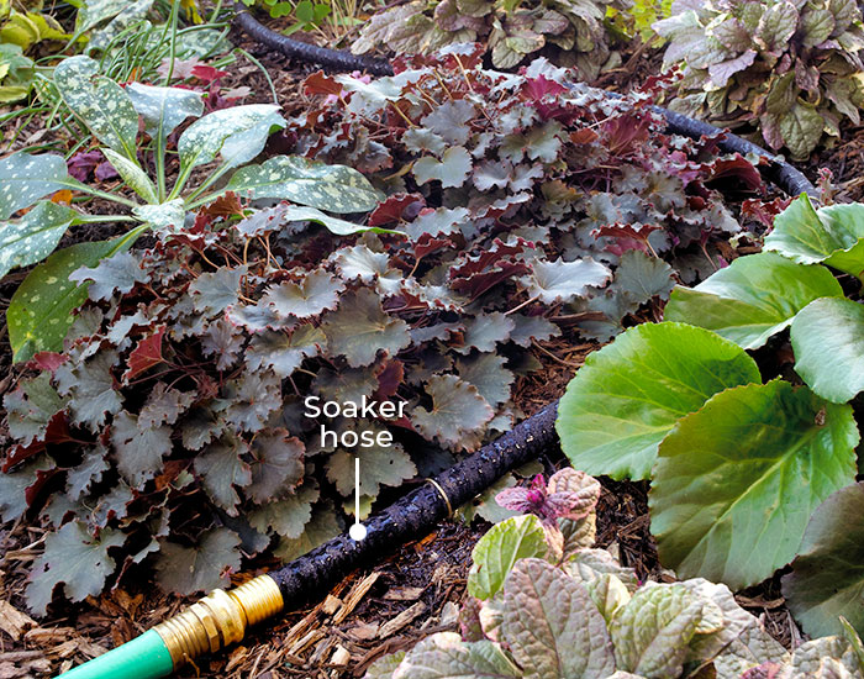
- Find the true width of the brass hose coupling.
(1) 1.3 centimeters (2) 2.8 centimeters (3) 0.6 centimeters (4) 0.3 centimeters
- (2) 2.8 centimeters
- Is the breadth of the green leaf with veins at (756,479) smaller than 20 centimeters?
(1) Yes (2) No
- (1) Yes
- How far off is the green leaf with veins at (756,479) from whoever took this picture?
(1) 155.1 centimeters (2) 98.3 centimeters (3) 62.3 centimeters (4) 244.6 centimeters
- (3) 62.3 centimeters
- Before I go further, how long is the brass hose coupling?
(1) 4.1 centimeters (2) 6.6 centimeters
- (2) 6.6 centimeters
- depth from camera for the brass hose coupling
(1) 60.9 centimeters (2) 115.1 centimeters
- (1) 60.9 centimeters
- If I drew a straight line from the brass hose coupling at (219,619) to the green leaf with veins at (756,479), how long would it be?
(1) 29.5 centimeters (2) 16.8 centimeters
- (1) 29.5 centimeters
